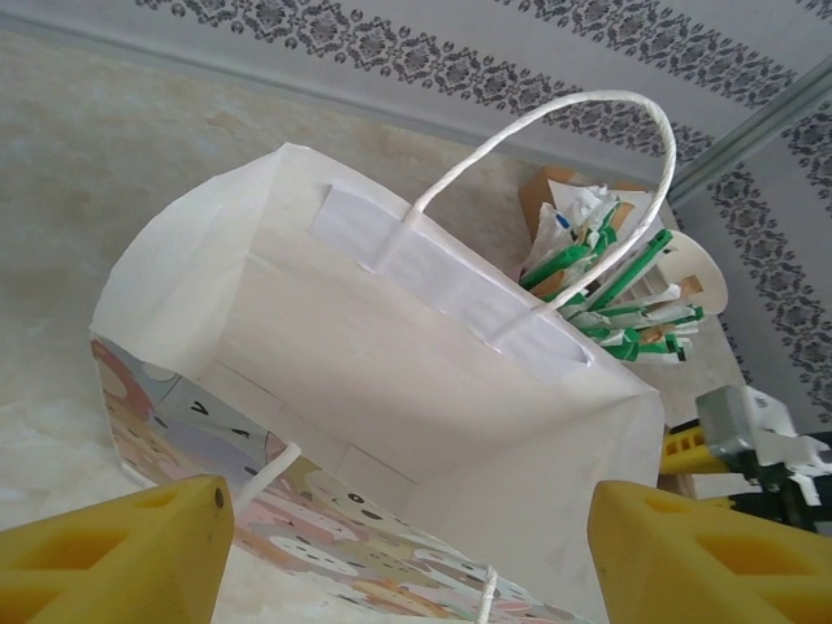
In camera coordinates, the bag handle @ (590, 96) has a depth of 21.9 centimetres.
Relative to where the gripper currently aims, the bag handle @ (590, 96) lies 7.7 centimetres to the right and 6.1 centimetres up.
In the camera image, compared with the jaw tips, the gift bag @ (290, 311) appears higher.
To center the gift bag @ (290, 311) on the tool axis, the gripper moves 7.6 centimetres to the left and 6.7 centimetres down.
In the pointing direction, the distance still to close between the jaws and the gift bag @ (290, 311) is 22.1 centimetres.
